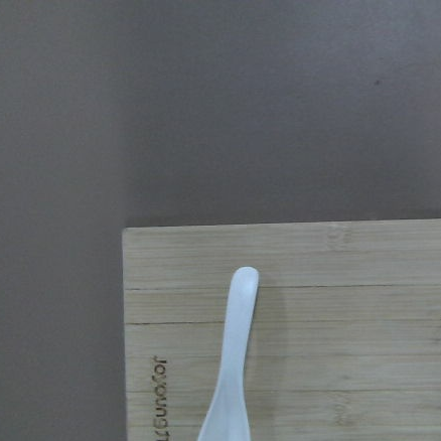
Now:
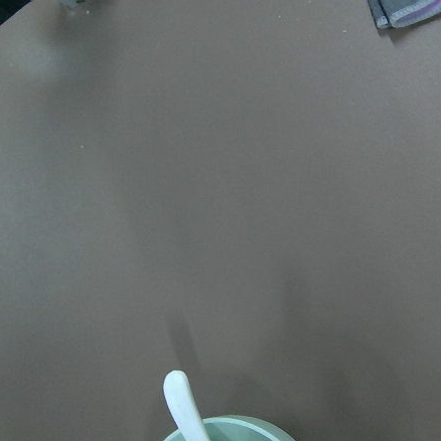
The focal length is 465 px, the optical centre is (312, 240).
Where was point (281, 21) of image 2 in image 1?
out of view
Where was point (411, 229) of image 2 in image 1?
[30, 101]
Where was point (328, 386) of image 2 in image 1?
out of view
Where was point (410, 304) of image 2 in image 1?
[6, 173]
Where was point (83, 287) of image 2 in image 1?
out of view
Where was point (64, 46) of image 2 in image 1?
out of view
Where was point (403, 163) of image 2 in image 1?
[44, 34]
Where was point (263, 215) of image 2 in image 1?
out of view
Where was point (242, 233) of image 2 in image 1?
out of view
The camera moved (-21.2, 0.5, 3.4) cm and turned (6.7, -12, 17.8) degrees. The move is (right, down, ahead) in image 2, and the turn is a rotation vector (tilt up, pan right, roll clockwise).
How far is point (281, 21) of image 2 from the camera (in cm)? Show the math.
Same point in image 1: out of view, so can't triangulate
Depth ≈ 37.5 cm
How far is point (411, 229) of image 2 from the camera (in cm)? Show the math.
Same point in image 1: (30, 101)
Lens distortion: small
Without the rotation = (30, 101) rotated by (-6.7, 12, -17.8) degrees = (135, 236)
Disparity in x = 135 - 411 = -276 px
Pixels from centre = 135 - 312 = -177 px
Depth = (focal length * move right - pixels from centre * move ahead) / disparity = (465 * (-21.2) - (-177) * 3.4) / (-276) = (-9858 - (-601.8)) / (-276) = -9256.2 / (-276) = 33.5 cm
